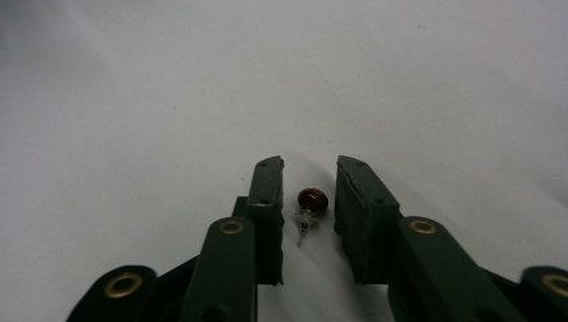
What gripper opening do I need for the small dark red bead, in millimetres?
11 millimeters
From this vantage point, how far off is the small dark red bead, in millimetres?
104 millimeters
